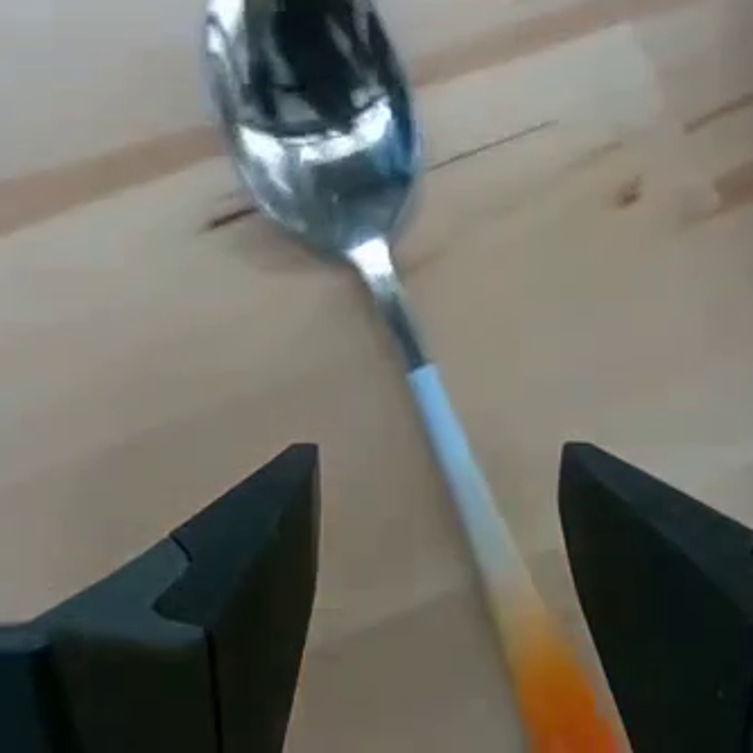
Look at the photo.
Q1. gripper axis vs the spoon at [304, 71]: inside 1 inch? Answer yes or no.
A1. No

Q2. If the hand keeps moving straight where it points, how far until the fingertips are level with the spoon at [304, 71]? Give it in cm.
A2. About 3.4 centimetres

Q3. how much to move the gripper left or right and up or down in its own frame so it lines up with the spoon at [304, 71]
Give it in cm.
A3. Left 2.3 centimetres and up 5.8 centimetres

